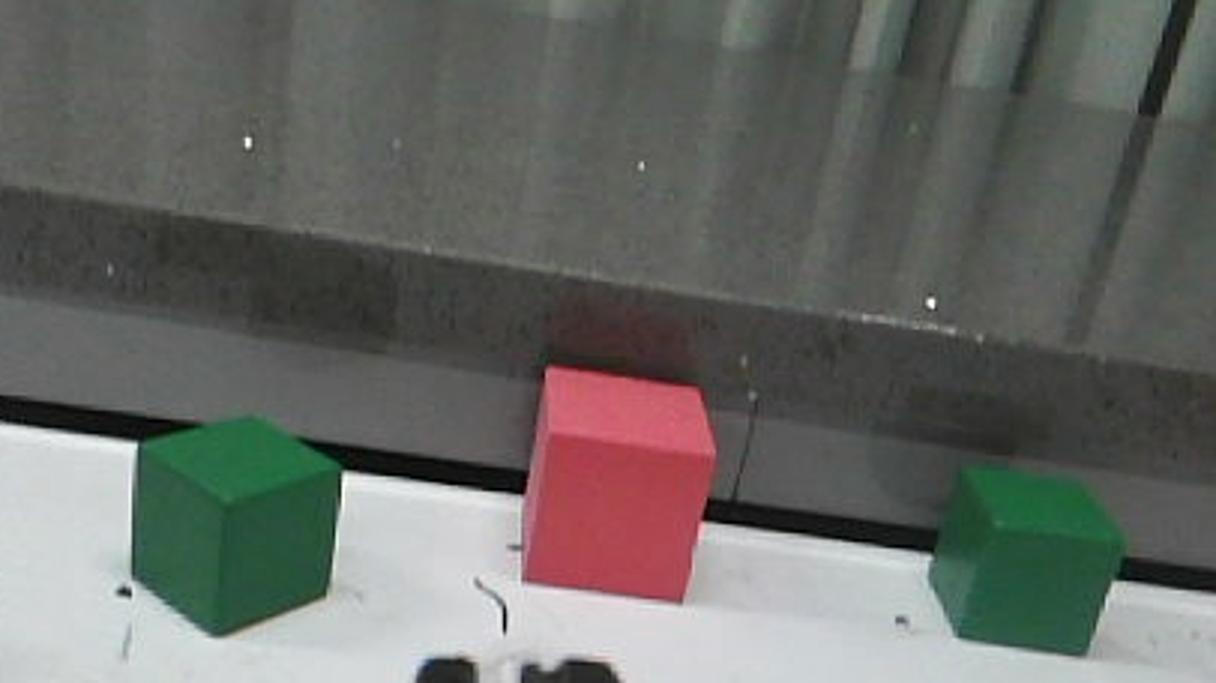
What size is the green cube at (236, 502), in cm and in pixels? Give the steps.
Physical size: about 6.9 cm
Opposite edges: (236, 420), (236, 627)
Apparent size = 627 - 420 = 207 px
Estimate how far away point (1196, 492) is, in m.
0.589
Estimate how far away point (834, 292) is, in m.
0.581
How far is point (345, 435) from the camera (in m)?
0.585
